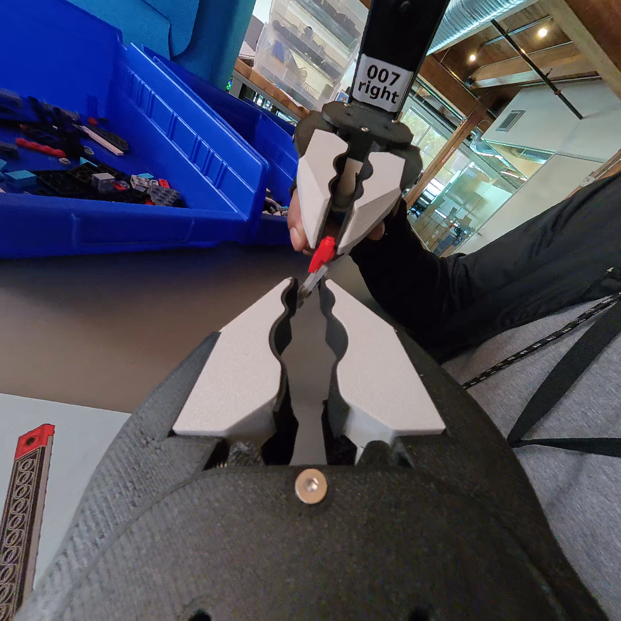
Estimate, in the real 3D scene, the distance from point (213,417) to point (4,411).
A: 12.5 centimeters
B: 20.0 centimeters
A
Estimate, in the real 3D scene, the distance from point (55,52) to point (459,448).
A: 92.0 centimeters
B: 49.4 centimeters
B
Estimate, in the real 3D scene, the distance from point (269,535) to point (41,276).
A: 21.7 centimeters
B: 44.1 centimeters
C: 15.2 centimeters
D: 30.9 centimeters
A
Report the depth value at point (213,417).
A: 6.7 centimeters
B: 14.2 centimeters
A
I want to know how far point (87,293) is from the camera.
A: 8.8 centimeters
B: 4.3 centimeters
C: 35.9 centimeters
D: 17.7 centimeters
D
